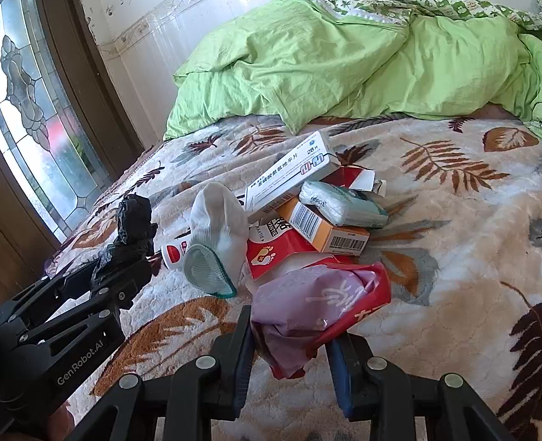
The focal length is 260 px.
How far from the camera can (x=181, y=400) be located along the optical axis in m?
0.058

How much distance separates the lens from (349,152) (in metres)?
0.364

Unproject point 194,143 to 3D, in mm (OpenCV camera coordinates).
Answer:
(-193, -195, 616)

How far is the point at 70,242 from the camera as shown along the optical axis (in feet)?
1.491

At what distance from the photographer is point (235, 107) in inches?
21.69

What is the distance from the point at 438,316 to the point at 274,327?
128 millimetres

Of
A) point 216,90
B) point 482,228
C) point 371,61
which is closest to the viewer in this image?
point 482,228

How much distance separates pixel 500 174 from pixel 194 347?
0.392 metres

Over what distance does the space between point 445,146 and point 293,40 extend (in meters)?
0.362

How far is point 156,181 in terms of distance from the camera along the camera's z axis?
536 millimetres

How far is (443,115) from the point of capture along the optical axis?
395 millimetres

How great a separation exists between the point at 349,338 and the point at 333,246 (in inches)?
4.60

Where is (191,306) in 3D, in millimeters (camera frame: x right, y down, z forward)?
(-75, 79, 225)

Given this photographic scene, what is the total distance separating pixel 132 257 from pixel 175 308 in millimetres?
87

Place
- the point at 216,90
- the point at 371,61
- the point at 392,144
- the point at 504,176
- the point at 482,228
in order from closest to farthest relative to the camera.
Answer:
1. the point at 482,228
2. the point at 504,176
3. the point at 392,144
4. the point at 371,61
5. the point at 216,90

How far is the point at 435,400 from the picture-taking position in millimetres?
51

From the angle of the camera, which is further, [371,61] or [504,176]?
[371,61]

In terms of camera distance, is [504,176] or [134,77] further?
[134,77]

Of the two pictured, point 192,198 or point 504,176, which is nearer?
point 504,176

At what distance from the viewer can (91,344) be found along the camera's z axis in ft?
0.294

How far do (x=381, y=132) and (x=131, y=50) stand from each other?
1.119m

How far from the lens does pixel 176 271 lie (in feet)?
0.889

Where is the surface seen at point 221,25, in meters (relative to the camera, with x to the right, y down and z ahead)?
(-0.152, -0.572, 0.592)
